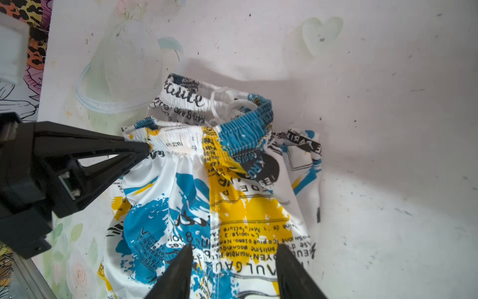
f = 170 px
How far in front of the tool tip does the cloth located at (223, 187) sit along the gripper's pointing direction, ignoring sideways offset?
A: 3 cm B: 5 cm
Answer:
B: 5 cm
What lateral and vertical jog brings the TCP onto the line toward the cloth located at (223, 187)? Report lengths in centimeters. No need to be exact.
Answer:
Left by 1 cm; up by 1 cm.
